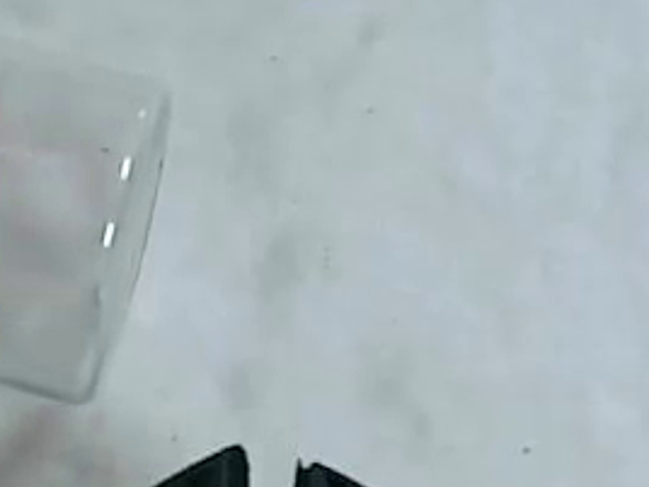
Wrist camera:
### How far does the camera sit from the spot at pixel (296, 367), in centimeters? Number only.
18.0

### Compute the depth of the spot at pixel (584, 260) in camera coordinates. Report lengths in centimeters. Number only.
20.2

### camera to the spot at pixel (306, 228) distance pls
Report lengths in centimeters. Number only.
19.1

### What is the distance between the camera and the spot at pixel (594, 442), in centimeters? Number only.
18.7

